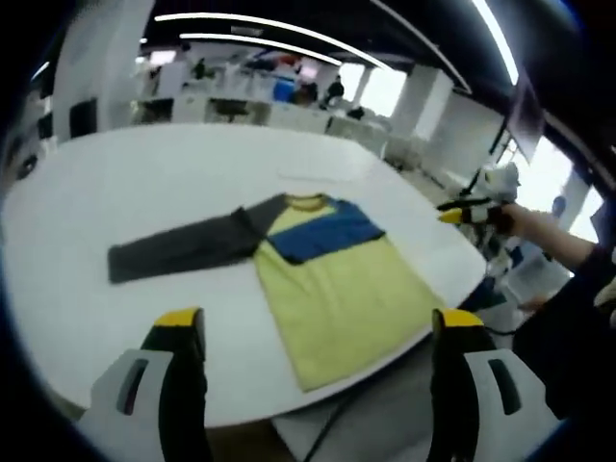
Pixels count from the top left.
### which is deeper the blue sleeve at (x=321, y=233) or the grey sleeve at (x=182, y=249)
blue sleeve

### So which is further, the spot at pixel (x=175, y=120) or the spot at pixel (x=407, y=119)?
spot at pixel (x=407, y=119)

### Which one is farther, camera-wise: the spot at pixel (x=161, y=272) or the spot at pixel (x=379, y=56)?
spot at pixel (x=379, y=56)

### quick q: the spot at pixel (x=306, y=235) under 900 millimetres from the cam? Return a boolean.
True

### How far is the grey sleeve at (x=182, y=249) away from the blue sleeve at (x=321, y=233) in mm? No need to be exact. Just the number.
302

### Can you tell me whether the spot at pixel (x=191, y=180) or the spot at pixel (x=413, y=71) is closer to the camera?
spot at pixel (x=191, y=180)

